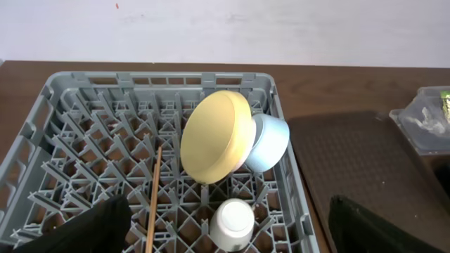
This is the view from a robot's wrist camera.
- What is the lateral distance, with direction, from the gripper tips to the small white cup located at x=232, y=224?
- Right: 9 millimeters
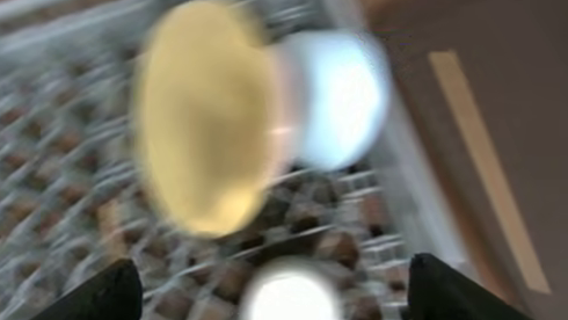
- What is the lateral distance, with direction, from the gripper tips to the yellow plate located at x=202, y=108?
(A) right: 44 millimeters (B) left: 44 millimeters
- B
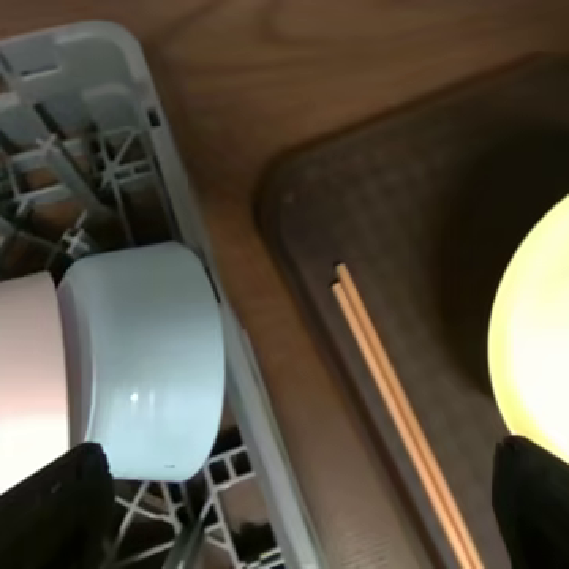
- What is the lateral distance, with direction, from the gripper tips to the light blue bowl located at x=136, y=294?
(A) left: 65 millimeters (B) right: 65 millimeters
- A
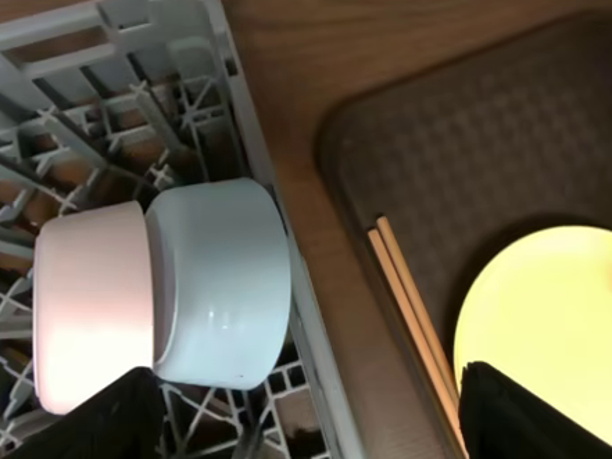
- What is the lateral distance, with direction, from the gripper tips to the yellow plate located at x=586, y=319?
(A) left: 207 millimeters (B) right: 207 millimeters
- B
